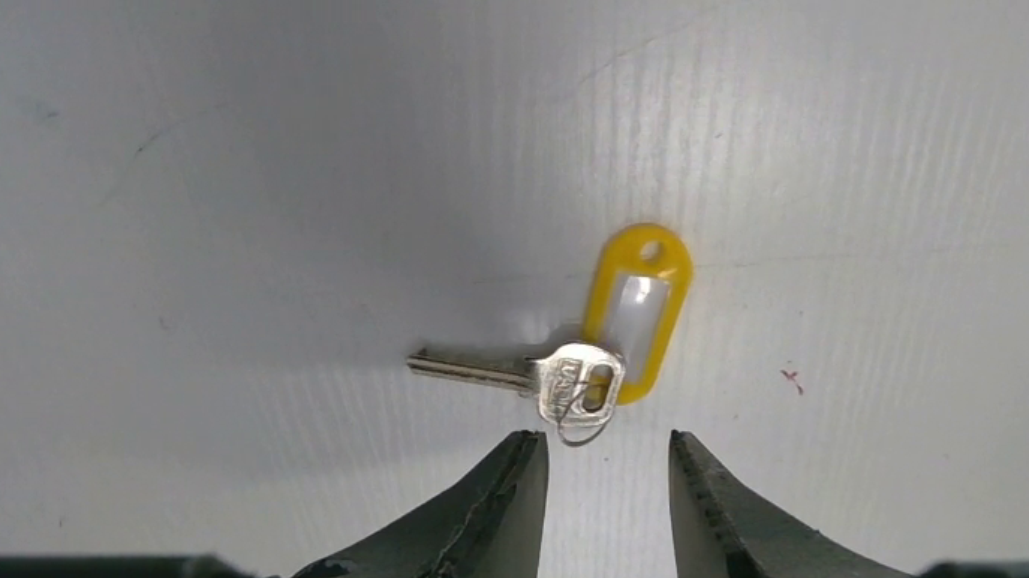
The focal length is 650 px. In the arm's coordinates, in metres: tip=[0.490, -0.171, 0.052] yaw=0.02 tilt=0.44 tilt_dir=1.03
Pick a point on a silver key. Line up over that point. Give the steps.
Silver key: pixel (574, 379)
Spot straight below the gripper: (582, 385)
Offset right in the image ≈ -0.002 m
Offset up in the image ≈ 0.002 m
Image right, in the arm's axes = (cos(yaw), sin(yaw)) = (cos(0.02), sin(0.02)) = (1.000, 0.020)
Image up, in the arm's axes = (-sin(yaw), cos(yaw)) = (-0.020, 1.000)
Move = offset right · image right + offset up · image up = -0.002 · (1.000, 0.020) + 0.002 · (-0.020, 1.000) = (-0.002, 0.002) m
Target = tip + move = (0.490, -0.171) + (-0.002, 0.002) = (0.488, -0.169) m
Length of the move = √((-0.002)² + 0.002²) = 0.003 m
Lined up to begin with (within 0.02 m)? 0.003 < 0.02, so yes
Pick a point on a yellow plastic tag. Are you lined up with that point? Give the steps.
Yellow plastic tag: pixel (644, 259)
Spot straight below the gripper: (582, 385)
Offset right in the image ≈ 0.016 m
Offset up in the image ≈ 0.034 m
Image right, in the arm's axes = (cos(yaw), sin(yaw)) = (cos(0.02), sin(0.02)) = (1.000, 0.020)
Image up, in the arm's axes = (-sin(yaw), cos(yaw)) = (-0.020, 1.000)
Move = offset right · image right + offset up · image up = 0.016 · (1.000, 0.020) + 0.034 · (-0.020, 1.000) = (0.015, 0.034) m
Target = tip + move = (0.490, -0.171) + (0.015, 0.034) = (0.505, -0.137) m
Length of the move = √(0.015² + 0.034²) = 0.037 m
Lined up (within 0.02 m)? 0.037 ≥ 0.02, so no
